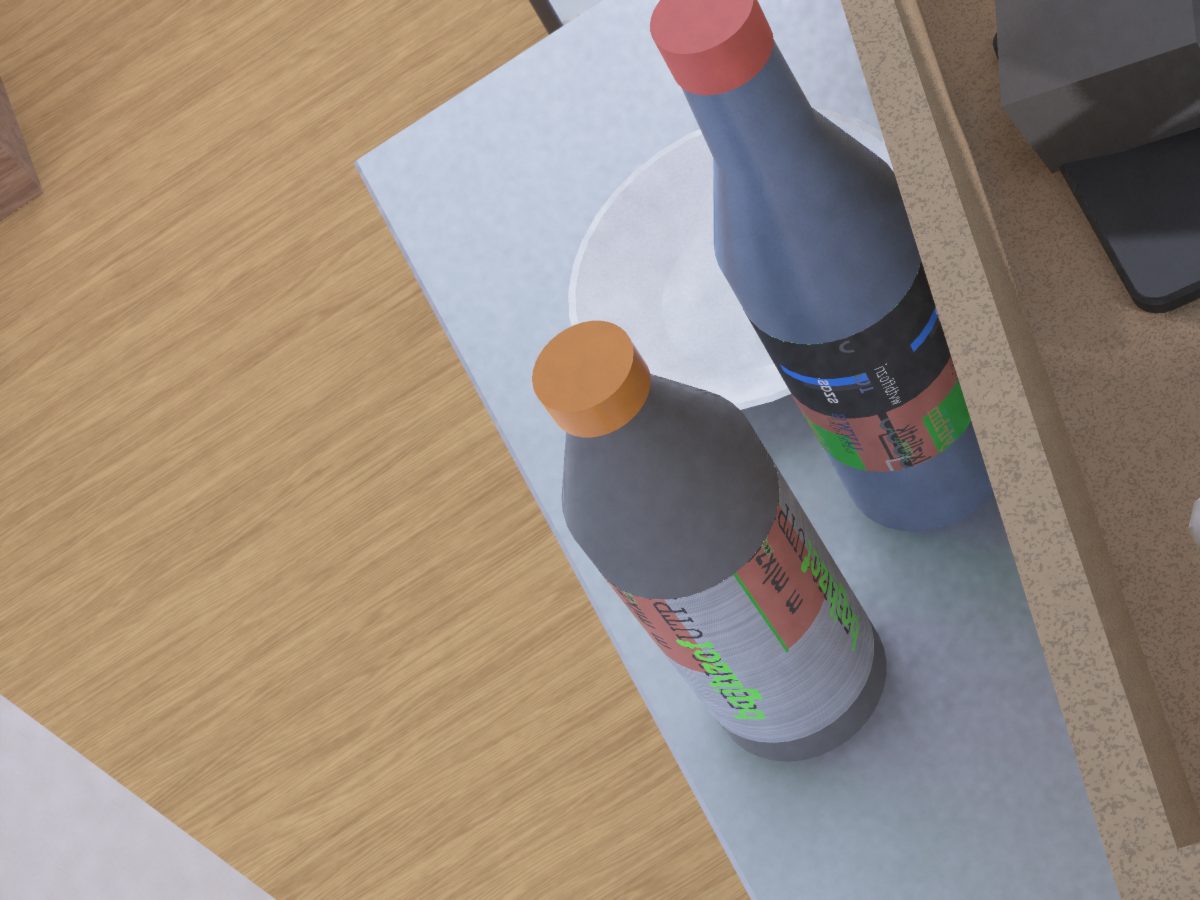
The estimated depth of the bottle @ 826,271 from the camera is 0.63 meters.
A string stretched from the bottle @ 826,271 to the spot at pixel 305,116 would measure 1.94 meters.
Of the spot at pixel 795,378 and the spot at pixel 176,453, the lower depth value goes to the spot at pixel 795,378.
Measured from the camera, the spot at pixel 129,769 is 2.07 meters away.
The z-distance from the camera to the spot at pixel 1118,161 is 0.78 meters.
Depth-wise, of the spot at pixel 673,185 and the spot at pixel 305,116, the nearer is the spot at pixel 673,185.
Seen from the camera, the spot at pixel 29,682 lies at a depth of 2.18 meters.
